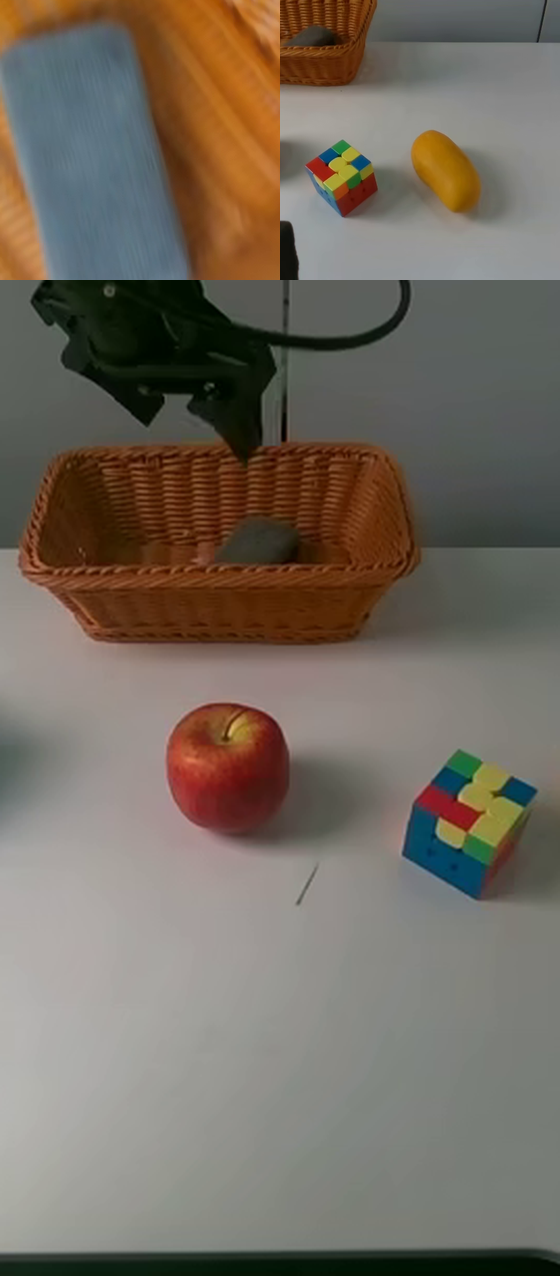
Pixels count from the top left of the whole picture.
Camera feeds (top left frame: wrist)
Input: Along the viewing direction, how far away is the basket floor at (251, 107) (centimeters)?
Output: Relative to the camera, the basket floor at (251, 107) sits at a depth of 31.0 centimeters.
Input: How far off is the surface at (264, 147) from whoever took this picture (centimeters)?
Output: The surface at (264, 147) sits 30.7 centimeters from the camera.
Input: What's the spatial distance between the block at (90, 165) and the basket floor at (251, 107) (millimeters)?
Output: The Euclidean distance from the block at (90, 165) to the basket floor at (251, 107) measures 79 millimeters.
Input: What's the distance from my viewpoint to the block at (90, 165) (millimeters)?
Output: In this image, the depth of the block at (90, 165) is roughly 280 millimeters.
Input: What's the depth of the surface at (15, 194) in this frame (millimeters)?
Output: The distance from the camera to the surface at (15, 194) is 301 millimeters.
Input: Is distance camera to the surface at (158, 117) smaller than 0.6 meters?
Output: yes
